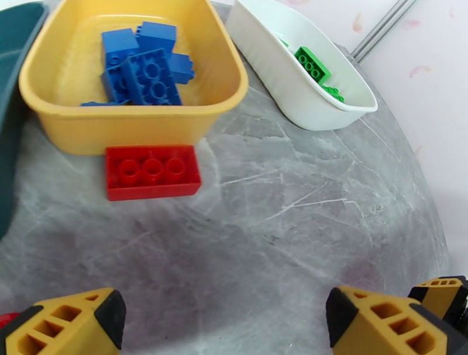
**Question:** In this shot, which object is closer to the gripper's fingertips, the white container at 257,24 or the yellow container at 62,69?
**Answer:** the yellow container

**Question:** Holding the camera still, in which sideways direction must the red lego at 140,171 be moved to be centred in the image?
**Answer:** right

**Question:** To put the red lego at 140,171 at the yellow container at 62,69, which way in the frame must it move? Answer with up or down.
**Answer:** up

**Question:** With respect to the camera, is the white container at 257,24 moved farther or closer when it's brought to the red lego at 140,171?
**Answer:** closer

